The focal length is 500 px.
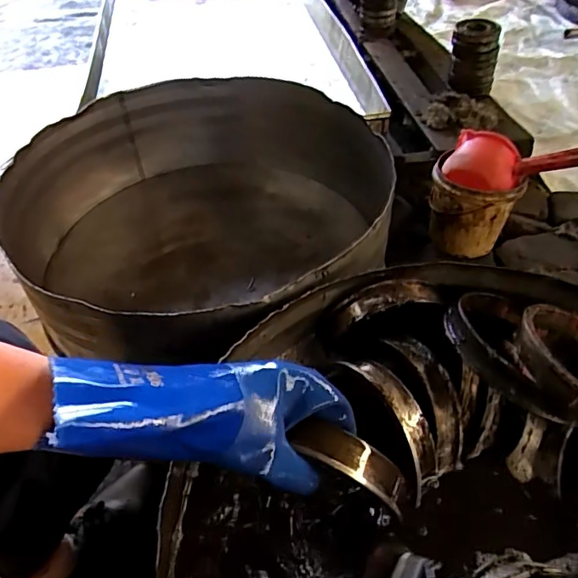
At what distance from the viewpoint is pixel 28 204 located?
876 mm

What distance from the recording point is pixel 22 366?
13.26 inches

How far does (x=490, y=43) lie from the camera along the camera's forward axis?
1255 millimetres

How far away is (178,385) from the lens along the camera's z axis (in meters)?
0.350

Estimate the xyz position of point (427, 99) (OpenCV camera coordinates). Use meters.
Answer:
(0.375, -0.513, 1.352)

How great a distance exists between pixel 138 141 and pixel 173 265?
1.025 feet

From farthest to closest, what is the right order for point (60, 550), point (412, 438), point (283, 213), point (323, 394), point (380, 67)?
point (380, 67) → point (283, 213) → point (60, 550) → point (412, 438) → point (323, 394)

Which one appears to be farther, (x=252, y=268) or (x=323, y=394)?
(x=252, y=268)

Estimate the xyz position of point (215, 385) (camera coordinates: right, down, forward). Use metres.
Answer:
(-0.053, 0.070, 0.362)

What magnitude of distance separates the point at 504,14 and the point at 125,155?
5.630 feet

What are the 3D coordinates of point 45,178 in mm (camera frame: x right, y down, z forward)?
(-446, -203, 918)

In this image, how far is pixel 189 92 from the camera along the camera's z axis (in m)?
0.978

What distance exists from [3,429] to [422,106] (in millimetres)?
1341

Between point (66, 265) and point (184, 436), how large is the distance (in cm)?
63.4

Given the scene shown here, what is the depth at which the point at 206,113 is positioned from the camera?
1.003 m

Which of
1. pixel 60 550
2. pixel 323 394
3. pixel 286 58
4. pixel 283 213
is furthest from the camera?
pixel 286 58

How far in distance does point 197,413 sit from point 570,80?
5.995ft

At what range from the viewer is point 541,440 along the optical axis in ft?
1.677

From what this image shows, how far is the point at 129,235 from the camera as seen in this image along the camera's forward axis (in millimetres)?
958

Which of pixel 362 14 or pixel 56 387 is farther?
pixel 362 14

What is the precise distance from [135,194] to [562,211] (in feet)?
3.149

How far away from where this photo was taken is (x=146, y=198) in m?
1.017

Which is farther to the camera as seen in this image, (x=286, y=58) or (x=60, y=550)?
(x=286, y=58)
